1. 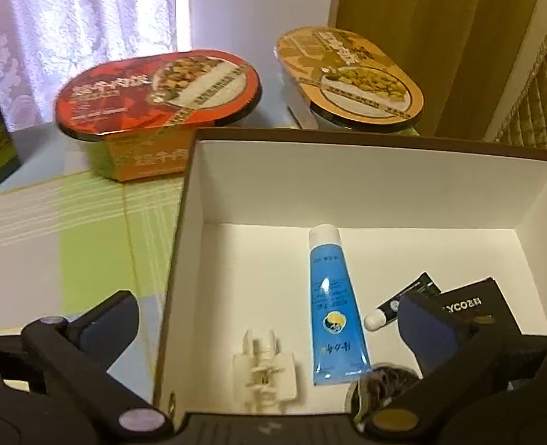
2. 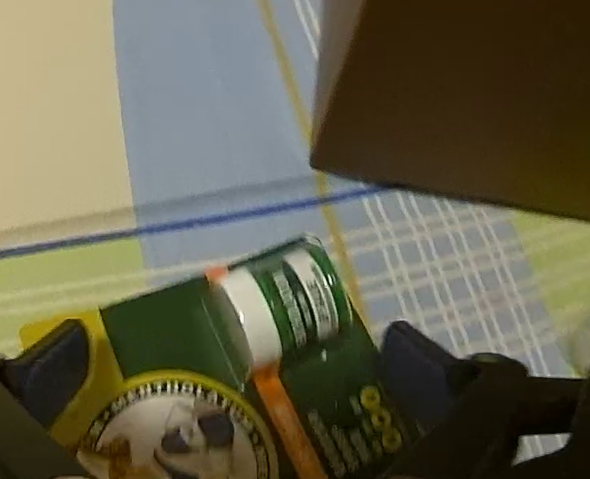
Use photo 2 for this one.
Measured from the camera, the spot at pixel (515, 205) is 22.0 centimeters away.
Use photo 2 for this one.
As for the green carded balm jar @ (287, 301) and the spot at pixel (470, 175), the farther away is the spot at pixel (470, 175).
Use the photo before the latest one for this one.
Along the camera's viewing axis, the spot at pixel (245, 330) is 33.7 centimeters out.
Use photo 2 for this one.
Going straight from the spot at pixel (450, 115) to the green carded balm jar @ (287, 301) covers 7.5 centimeters.
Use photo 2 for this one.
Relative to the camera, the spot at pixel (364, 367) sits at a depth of 18.2 centimeters.
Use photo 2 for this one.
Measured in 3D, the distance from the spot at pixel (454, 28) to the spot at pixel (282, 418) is 12.3 centimeters.
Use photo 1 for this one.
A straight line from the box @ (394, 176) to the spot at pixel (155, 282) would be 22.1 centimeters long.
